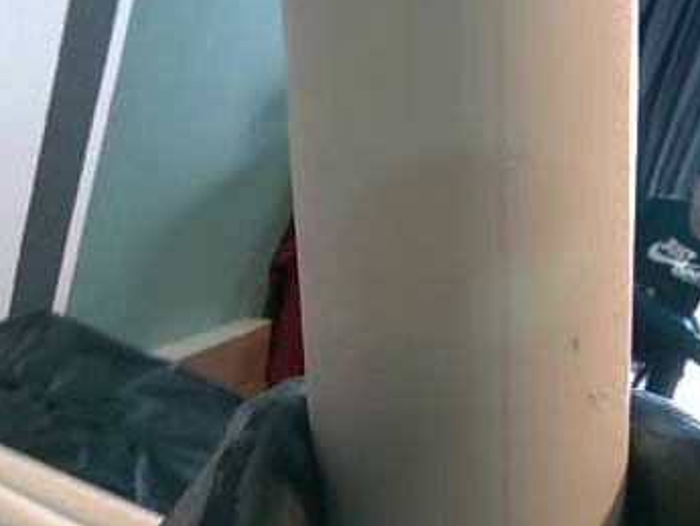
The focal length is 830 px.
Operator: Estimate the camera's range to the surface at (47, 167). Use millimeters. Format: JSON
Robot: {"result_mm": 912}
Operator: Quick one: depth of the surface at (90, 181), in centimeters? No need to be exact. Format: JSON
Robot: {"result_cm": 98}
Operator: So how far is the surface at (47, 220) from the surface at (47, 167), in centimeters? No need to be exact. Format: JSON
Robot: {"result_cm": 6}
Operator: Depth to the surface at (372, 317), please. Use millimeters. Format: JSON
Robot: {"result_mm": 73}
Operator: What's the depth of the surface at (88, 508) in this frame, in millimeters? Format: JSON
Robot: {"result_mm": 505}
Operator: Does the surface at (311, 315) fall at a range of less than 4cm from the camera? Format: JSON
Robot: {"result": false}
